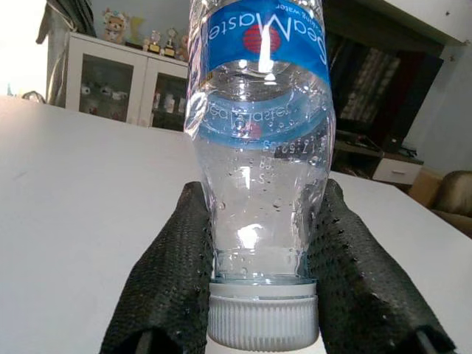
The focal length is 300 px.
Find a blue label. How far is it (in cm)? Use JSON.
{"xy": [259, 31], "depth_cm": 8.6}
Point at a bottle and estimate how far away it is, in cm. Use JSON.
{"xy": [259, 122], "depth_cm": 8.5}
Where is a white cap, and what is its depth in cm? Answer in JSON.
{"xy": [251, 317], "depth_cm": 6.7}
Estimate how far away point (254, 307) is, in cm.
6.7
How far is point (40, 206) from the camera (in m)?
0.36
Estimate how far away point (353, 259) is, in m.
0.06
